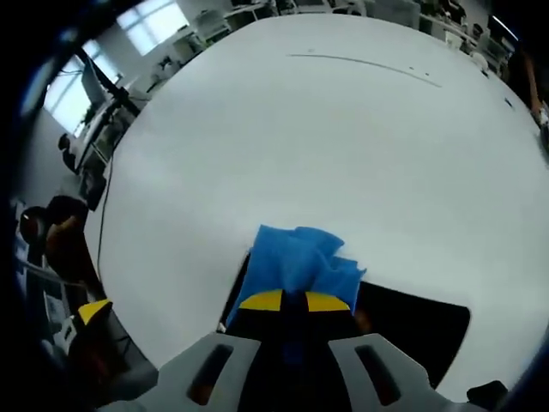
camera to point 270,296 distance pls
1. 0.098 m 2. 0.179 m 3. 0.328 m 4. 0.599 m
1

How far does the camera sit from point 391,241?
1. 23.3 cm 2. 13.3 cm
2

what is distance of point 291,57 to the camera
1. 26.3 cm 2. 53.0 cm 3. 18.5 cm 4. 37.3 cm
1

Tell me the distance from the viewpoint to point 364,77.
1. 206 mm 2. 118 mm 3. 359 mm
1

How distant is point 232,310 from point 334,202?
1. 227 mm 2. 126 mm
2

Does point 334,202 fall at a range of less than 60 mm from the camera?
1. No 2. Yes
1

